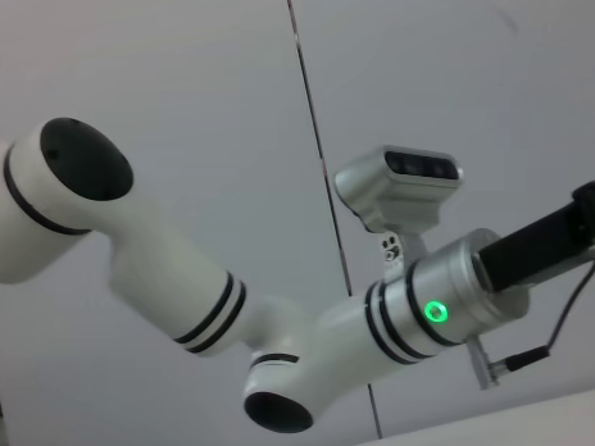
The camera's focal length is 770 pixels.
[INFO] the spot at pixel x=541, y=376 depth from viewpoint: 87.3 centimetres
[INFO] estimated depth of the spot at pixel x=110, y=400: 85.6 centimetres
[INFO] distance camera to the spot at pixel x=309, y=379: 53.9 centimetres
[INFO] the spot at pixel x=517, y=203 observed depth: 86.2 centimetres
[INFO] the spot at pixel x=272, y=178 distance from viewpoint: 85.1 centimetres
